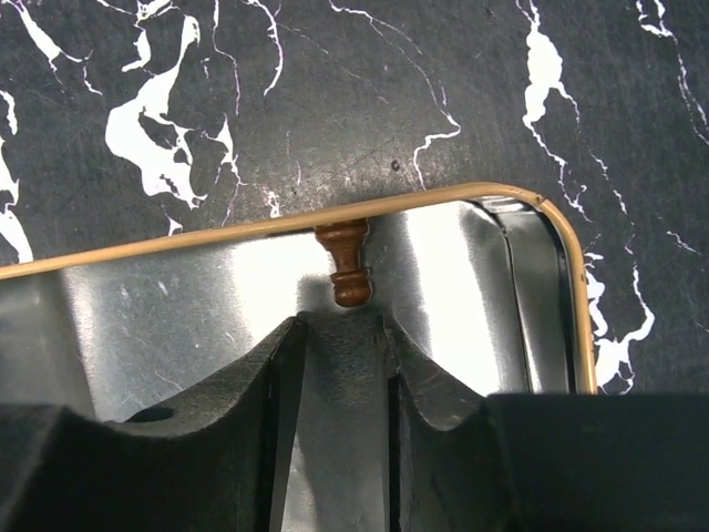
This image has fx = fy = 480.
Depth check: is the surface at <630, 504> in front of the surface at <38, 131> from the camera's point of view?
yes
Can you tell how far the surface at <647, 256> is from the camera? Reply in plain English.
The surface at <647, 256> sits about 15.4 centimeters away.
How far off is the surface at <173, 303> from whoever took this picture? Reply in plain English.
Roughly 15.7 centimeters.
